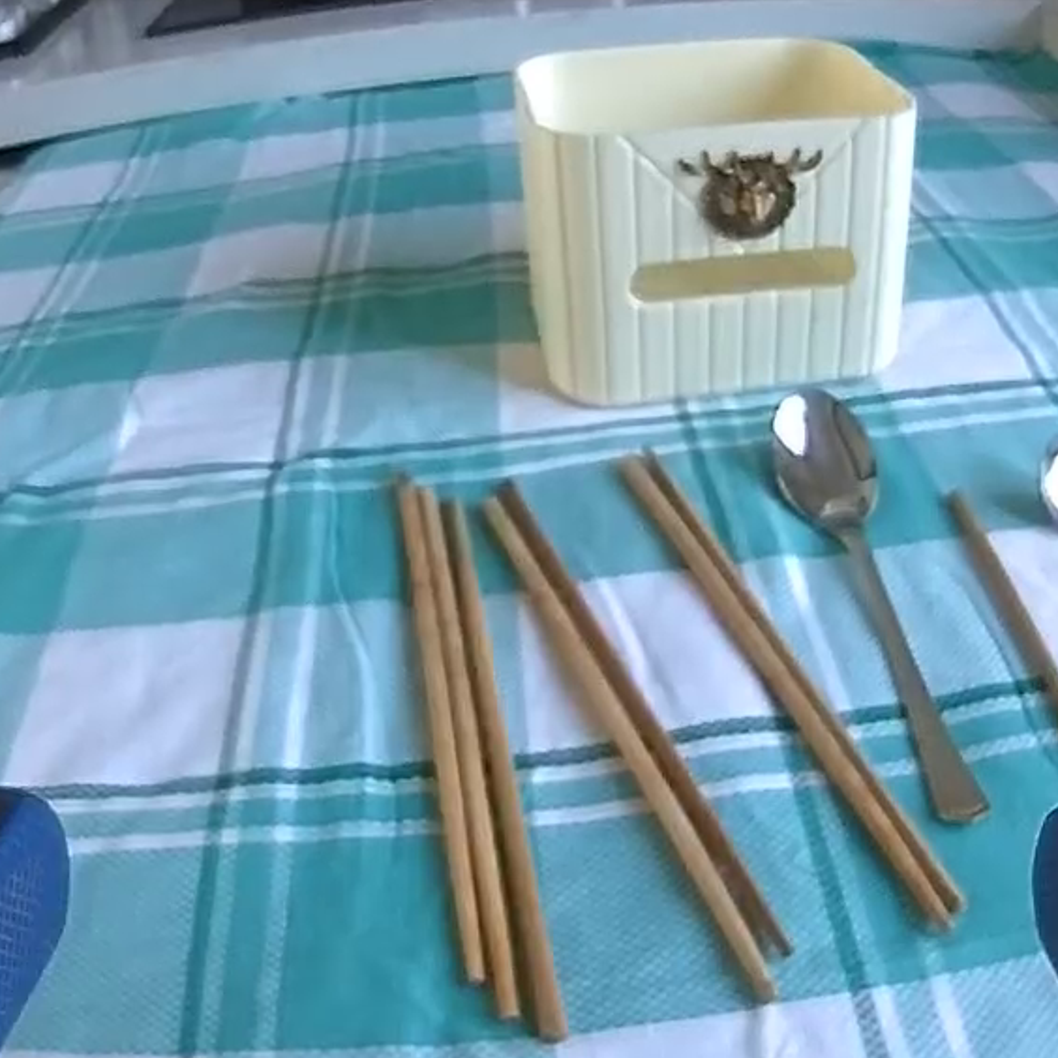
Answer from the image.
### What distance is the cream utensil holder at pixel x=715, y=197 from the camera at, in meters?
0.449 m

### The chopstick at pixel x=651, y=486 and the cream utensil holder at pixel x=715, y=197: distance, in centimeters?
11.8 cm

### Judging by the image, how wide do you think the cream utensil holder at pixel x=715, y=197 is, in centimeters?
16.1 cm

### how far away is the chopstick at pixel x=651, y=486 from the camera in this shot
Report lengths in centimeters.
44.6 cm

